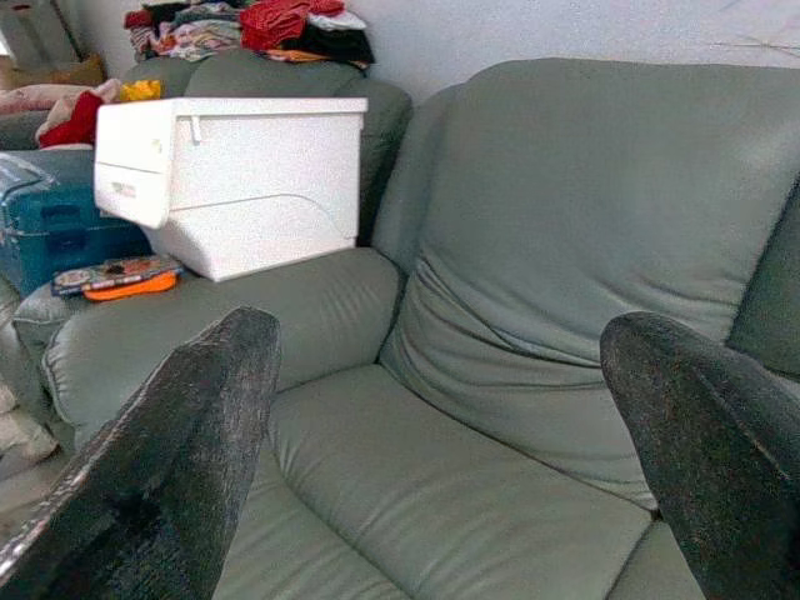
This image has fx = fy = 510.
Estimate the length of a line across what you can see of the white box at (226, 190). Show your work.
Physical size ≈ 47.5 cm
Opposite edges: (95, 190), (358, 190)
Apparent size = 358 - 95 = 263 px
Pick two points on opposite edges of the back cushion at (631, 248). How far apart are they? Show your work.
Physical size ≈ 48.9 cm
Opposite edges: (437, 164), (741, 297)
Apparent size = sqrt((741 - 437)^2 + (297 - 164)^2) = 332 px
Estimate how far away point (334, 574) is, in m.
0.54
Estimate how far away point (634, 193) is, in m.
0.65
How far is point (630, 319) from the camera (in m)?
0.10
